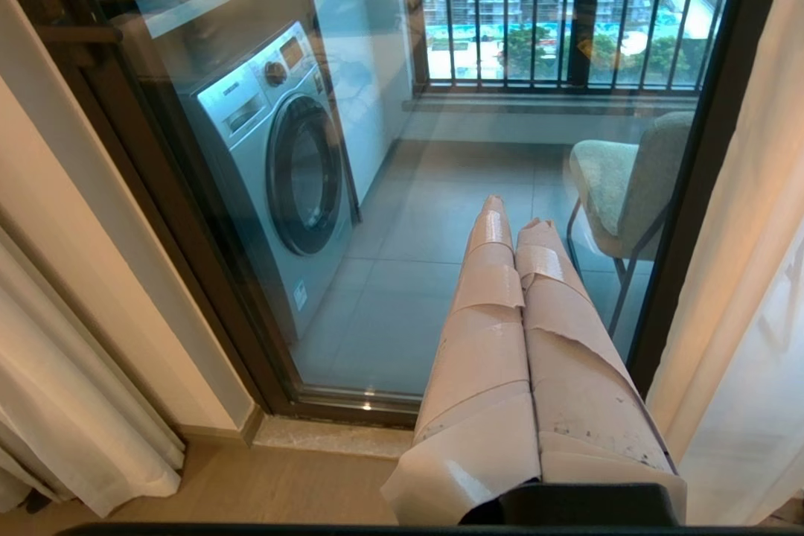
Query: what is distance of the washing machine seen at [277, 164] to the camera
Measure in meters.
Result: About 0.840 m.
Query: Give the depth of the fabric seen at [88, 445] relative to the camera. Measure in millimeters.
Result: About 1024 mm.
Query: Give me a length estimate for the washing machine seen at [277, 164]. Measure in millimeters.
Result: About 450 mm.
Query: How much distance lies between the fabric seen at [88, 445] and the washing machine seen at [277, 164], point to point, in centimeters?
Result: About 75.6 cm.
